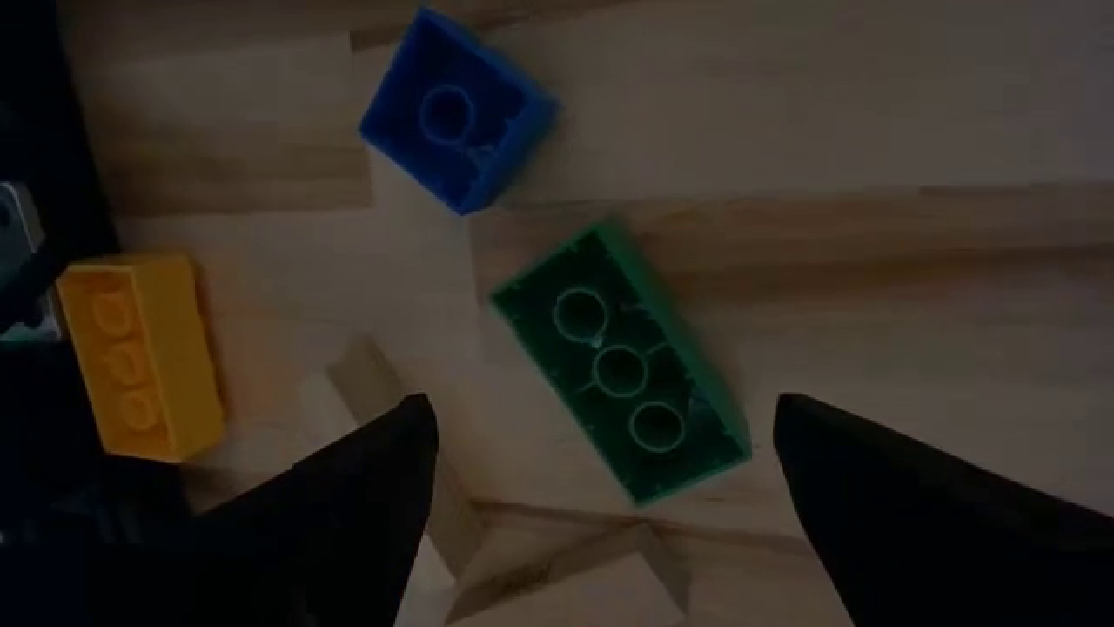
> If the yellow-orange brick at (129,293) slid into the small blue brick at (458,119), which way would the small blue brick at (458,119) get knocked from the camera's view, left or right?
Right.
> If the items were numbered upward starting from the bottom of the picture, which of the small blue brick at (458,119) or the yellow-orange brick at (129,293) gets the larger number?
The small blue brick.
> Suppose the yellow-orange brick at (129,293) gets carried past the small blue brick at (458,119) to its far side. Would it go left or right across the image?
Right.
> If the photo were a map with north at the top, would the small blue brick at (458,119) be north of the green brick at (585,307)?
Yes.
